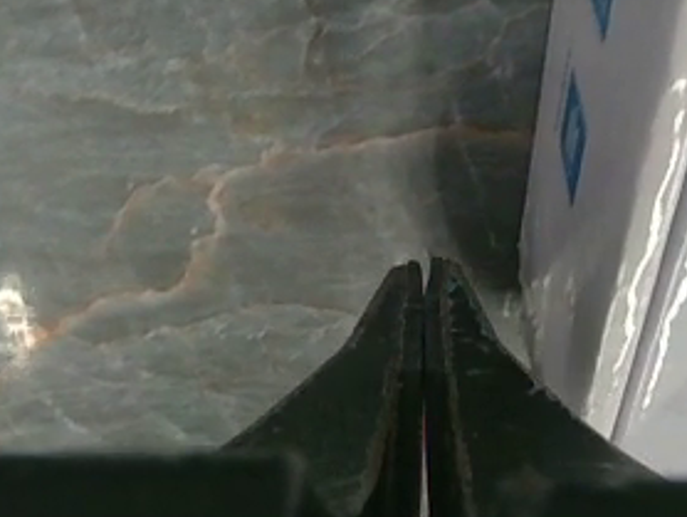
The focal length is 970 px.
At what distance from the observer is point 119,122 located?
180mm

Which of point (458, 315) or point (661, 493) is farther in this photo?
point (458, 315)

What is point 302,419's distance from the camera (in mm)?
90

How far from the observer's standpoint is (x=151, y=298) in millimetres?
219

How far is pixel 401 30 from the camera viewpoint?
164 millimetres

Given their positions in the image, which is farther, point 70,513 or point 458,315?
point 458,315

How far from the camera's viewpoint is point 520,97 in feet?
0.57

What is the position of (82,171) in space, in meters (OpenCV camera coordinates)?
(-0.049, -0.017, 0.190)

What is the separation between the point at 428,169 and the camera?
18.9 centimetres

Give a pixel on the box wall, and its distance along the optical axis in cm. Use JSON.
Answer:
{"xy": [609, 33], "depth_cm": 11.6}

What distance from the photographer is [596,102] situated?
12.4 cm

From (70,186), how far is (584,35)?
0.11 m

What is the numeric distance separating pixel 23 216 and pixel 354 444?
0.442ft

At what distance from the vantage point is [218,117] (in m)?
0.18

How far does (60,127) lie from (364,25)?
0.06 metres

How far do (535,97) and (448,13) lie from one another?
0.03 m

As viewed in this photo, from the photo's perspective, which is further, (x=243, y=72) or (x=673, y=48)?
(x=243, y=72)

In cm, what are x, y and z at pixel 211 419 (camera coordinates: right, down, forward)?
(-3.3, 4.0, 25.6)
